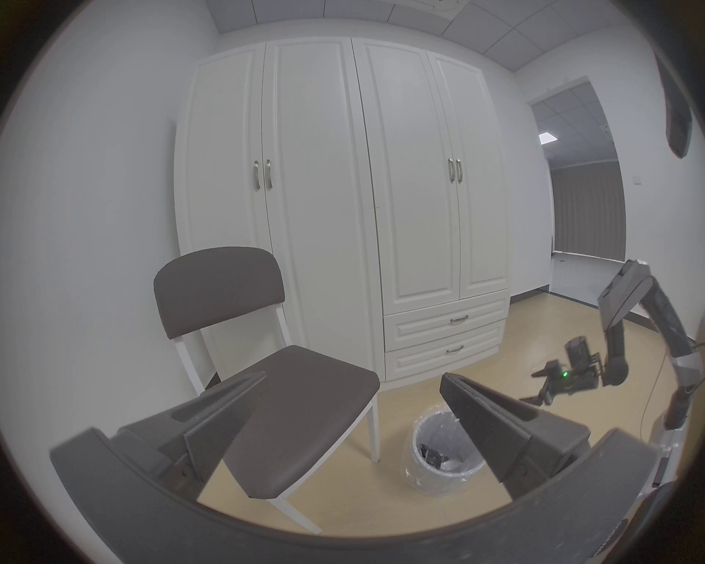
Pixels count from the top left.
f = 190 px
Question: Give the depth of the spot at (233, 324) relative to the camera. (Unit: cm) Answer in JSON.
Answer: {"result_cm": 68.6}

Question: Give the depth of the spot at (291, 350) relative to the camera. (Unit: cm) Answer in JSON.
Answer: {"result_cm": 60.9}

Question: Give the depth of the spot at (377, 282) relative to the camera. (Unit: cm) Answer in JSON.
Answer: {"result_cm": 76.2}

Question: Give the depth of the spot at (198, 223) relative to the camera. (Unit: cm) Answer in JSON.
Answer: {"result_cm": 59.0}

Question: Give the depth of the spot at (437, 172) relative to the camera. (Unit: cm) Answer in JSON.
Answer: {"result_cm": 70.4}

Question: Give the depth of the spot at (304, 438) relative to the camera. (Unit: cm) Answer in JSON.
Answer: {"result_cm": 28.5}

